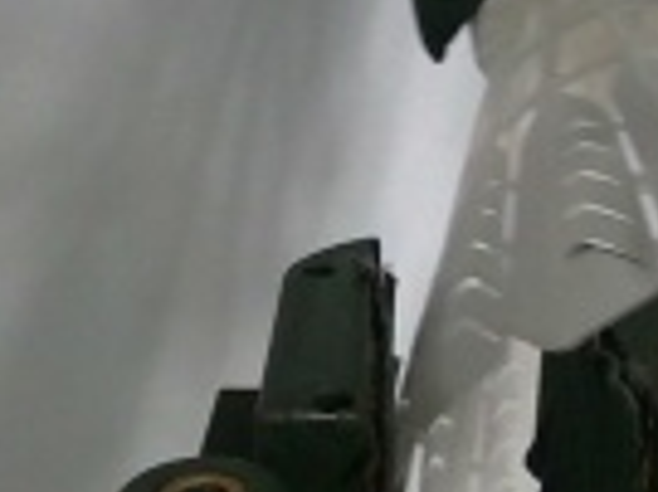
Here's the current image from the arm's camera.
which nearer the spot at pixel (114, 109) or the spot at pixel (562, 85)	the spot at pixel (562, 85)
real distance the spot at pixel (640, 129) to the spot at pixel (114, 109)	0.13 m
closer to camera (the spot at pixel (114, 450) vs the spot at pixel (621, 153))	the spot at pixel (621, 153)
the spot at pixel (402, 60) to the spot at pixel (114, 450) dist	0.09 m
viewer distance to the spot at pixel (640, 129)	0.08 m
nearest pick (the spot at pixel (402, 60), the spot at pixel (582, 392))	the spot at pixel (582, 392)
